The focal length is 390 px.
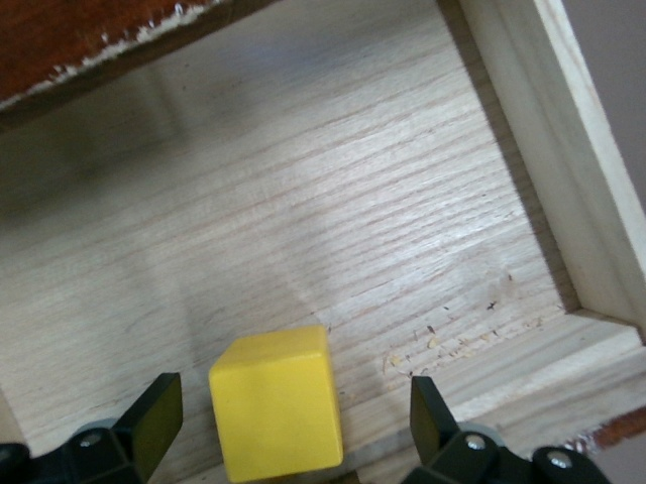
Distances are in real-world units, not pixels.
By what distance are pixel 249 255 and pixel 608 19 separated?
0.23m

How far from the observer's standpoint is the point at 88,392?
206mm

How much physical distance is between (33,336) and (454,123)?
24.9 centimetres

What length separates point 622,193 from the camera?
156 millimetres

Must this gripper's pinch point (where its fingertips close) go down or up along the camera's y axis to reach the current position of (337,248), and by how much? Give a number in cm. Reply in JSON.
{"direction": "up", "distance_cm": 5.7}

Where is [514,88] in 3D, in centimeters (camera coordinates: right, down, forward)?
(9.1, -7.5, 18.7)

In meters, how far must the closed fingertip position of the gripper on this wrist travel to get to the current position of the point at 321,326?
0.04

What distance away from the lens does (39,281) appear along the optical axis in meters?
0.20

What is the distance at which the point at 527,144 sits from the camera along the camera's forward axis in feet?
0.64

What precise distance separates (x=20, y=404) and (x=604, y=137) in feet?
1.01

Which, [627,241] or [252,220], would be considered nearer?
[627,241]

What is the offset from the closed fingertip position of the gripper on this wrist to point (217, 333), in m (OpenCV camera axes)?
(-0.046, -0.012, 0.042)

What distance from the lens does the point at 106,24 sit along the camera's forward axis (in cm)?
11.5

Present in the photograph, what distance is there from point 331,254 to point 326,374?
67 mm

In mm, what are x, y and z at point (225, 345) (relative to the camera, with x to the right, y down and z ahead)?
(-53, 54, 206)

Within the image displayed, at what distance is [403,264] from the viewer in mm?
206

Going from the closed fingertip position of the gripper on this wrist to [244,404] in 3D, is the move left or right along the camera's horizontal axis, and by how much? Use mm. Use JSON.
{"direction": "left", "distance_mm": 22}

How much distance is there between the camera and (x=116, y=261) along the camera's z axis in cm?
20.4

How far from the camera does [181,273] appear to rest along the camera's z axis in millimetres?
204

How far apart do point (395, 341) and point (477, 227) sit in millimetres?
75

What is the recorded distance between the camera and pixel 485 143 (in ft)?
0.67

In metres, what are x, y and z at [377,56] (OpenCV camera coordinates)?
(0.027, -0.097, 0.201)

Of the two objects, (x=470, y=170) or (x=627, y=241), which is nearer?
(x=627, y=241)

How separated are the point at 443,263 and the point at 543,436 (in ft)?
0.29

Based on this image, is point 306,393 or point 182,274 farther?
point 182,274
